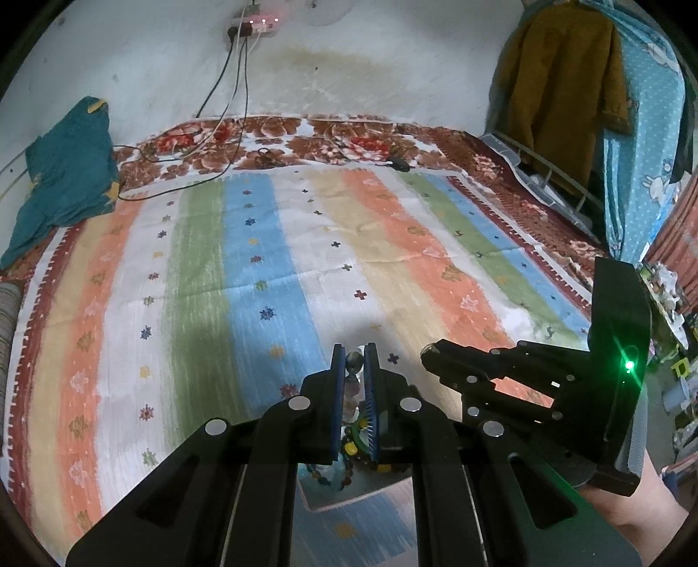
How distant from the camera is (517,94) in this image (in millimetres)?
787

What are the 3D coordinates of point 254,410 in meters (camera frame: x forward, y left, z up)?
(0.267, 0.112, -0.139)

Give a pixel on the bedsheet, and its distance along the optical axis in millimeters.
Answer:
(261, 244), 459 millimeters

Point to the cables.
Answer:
(230, 101)

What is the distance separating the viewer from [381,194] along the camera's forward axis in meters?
0.660

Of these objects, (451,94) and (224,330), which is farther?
(451,94)

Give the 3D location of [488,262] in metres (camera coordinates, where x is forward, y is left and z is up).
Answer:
(0.556, -0.308, 0.057)

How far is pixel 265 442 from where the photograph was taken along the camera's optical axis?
61mm

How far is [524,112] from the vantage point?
827mm

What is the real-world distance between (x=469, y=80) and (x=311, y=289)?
4.088 feet

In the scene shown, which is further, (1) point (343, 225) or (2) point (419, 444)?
(1) point (343, 225)

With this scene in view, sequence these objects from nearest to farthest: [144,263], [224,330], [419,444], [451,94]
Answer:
[419,444]
[224,330]
[144,263]
[451,94]

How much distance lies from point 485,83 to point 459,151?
467mm

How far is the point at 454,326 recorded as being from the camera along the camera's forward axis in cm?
40.8

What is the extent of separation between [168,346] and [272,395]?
0.520ft

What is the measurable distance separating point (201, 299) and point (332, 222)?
298mm

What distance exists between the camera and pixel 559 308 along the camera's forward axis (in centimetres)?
48.5

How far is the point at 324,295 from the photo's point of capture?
1.314 feet

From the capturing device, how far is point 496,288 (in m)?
0.492
